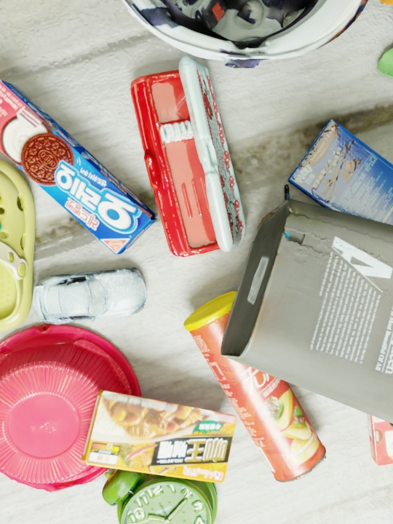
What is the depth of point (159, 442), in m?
0.702
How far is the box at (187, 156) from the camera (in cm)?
70.2
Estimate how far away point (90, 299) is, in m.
0.718
